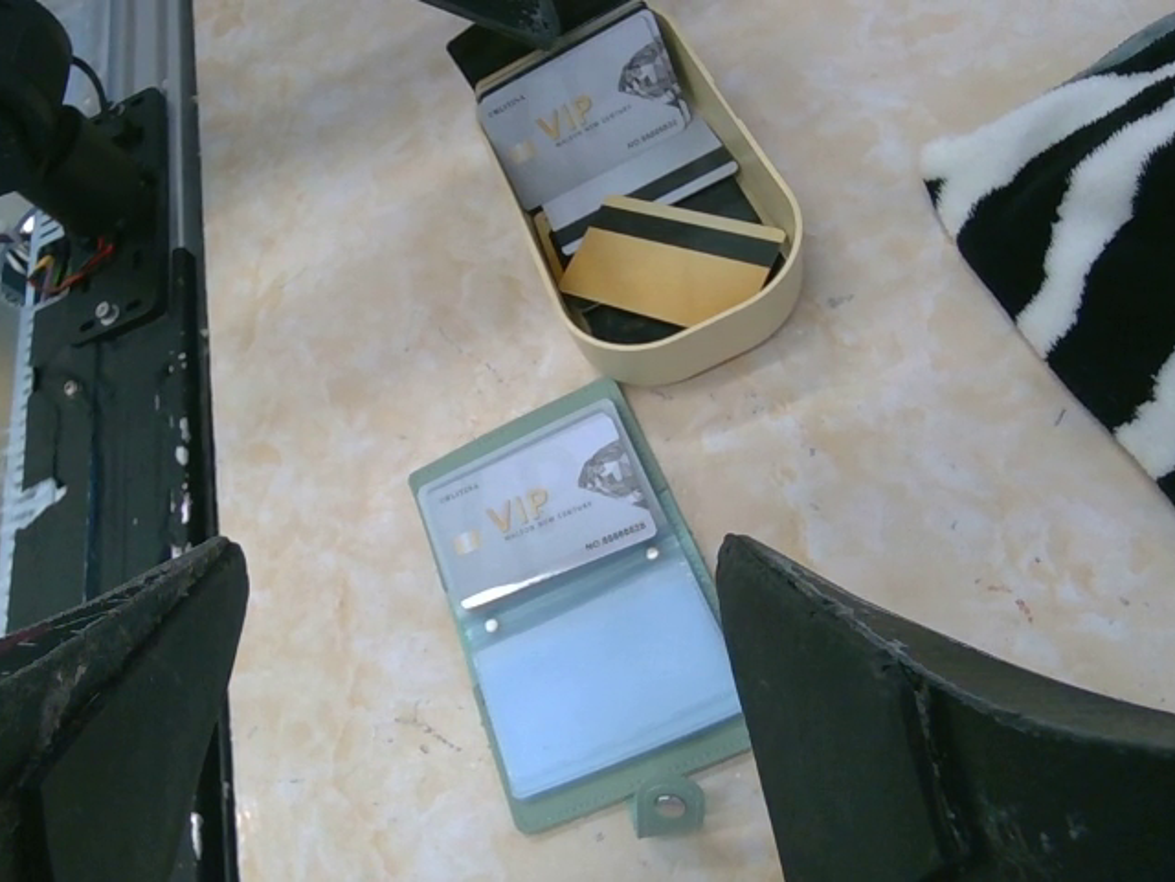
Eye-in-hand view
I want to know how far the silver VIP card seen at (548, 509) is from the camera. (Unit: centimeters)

I'd say 32.5 centimeters.

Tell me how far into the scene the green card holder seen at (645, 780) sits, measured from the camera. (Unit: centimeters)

It's 28.2 centimeters away.

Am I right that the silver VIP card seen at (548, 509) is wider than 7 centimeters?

No.

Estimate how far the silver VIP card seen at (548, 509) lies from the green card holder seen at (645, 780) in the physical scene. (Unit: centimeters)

About 10.7 centimeters apart.

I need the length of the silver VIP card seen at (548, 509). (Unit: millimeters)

It measures roughly 92 millimeters.

